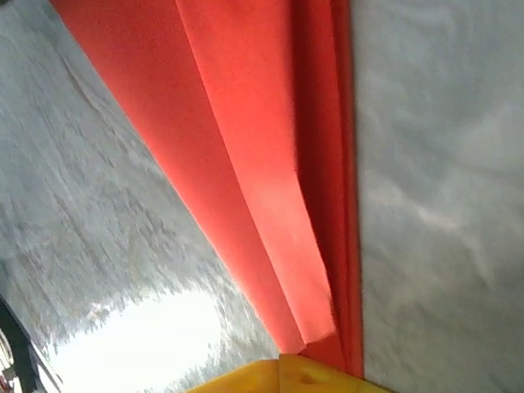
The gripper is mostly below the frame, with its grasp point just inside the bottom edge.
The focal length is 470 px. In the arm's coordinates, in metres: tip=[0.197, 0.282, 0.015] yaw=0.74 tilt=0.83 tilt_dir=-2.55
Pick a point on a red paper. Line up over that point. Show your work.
Red paper: pixel (210, 23)
Going straight down, the gripper lands at: (289, 374)
Error right in the picture ~ -0.014 m
Error up in the picture ~ 0.067 m
Picture right, in the arm's axes = (cos(yaw), sin(yaw)) = (cos(0.74), sin(0.74)) = (0.738, 0.674)
Picture up, in the arm's axes = (-sin(yaw), cos(yaw)) = (-0.674, 0.738)
Move = error right * picture right + error up * picture up = -0.014 * (0.738, 0.674) + 0.067 * (-0.674, 0.738) = (-0.055, 0.040) m
Goal = tip + move = (0.197, 0.282) + (-0.055, 0.040) = (0.142, 0.322) m
Length of the move = sqrt((-0.055)**2 + 0.040**2) = 0.068 m
Lined up to begin with (within 0.02 m)? 0.068 >= 0.02, so no
